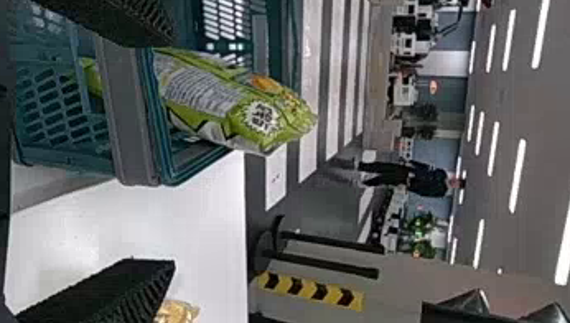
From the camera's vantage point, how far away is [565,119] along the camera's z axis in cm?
399.7

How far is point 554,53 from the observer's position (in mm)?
4581

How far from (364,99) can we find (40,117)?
6.394 m

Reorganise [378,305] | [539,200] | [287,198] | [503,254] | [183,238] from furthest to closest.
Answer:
[503,254], [539,200], [287,198], [378,305], [183,238]

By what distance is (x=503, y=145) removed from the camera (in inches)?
276.45

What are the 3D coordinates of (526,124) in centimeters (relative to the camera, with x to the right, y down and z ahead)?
(395.8, -60.6, 554.7)

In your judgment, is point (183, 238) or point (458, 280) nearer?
point (183, 238)

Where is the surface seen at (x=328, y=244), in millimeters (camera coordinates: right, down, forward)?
(363, 683, 2932)

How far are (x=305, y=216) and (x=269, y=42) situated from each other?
3.378 m

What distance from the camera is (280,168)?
9.749 feet

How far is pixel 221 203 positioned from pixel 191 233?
92mm

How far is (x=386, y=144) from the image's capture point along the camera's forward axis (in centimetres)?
672.1

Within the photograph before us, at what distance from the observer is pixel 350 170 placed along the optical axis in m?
5.775

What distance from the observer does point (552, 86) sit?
177.29 inches

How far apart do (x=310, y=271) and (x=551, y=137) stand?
150.74 inches

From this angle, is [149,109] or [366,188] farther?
[366,188]

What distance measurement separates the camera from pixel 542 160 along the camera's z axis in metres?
4.595

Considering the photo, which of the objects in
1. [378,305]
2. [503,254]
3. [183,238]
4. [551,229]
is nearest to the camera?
[183,238]

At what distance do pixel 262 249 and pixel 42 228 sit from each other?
7.959ft

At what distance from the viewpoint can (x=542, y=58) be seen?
16.457 feet

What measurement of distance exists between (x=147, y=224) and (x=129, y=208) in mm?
45

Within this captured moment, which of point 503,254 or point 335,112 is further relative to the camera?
point 503,254

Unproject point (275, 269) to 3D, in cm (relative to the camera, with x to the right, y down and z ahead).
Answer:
(-6.6, 85.6, 286.2)
